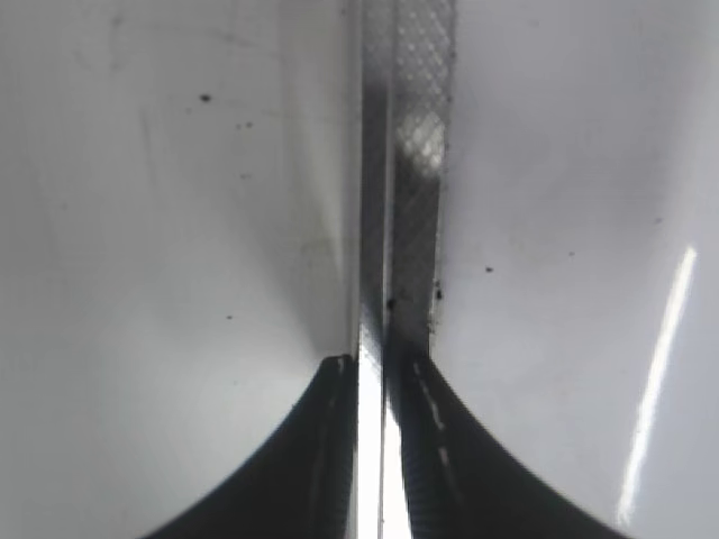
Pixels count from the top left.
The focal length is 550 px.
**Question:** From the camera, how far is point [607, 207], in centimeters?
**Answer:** 11 centimeters

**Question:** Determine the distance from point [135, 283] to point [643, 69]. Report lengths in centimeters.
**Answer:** 11 centimeters

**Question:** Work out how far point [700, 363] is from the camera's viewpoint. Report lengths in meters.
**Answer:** 0.13 meters

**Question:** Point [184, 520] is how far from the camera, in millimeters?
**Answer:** 64 millimeters

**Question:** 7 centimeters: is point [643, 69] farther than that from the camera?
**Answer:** yep

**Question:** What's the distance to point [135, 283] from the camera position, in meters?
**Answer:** 0.12 meters

